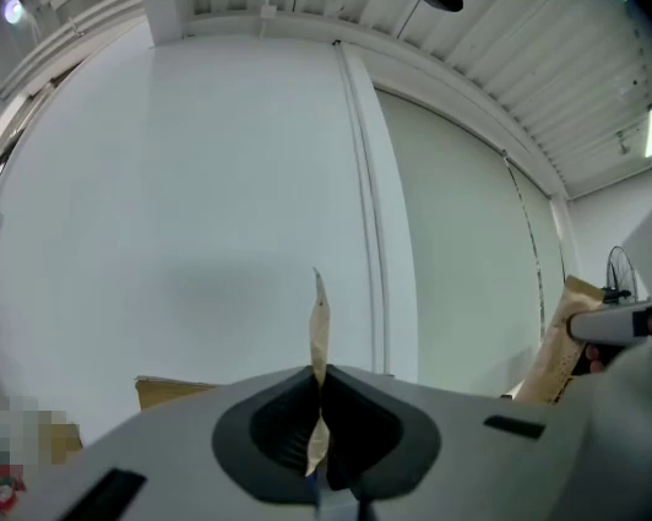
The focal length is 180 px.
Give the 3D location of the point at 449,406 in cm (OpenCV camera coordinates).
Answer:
(4.8, 5.4, 5.0)

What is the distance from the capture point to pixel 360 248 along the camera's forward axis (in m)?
0.49

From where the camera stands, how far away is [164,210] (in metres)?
0.38

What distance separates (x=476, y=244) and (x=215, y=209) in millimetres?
1206

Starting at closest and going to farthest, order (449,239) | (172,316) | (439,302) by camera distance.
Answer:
(172,316)
(439,302)
(449,239)

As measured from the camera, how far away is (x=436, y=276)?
0.73 metres

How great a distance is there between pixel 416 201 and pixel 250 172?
70.9 centimetres

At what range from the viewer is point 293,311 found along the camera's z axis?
408mm

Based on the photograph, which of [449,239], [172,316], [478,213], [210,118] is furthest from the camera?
[478,213]

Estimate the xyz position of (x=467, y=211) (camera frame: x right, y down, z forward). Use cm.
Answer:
(82.3, -29.9, 92.9)

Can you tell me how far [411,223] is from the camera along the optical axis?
2.486 feet

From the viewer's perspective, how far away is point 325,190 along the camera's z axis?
1.660 feet

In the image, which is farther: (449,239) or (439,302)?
(449,239)

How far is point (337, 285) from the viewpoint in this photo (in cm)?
44.8

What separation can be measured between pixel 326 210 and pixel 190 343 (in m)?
0.47

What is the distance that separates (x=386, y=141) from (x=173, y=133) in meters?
0.71

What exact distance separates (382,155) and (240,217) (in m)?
0.49

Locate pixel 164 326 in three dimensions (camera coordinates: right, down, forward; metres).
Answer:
(-0.370, 0.145, 0.322)

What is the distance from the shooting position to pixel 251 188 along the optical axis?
452mm

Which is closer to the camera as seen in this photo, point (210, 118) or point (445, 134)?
point (210, 118)

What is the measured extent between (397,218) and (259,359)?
515 mm

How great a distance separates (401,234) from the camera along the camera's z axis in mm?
500
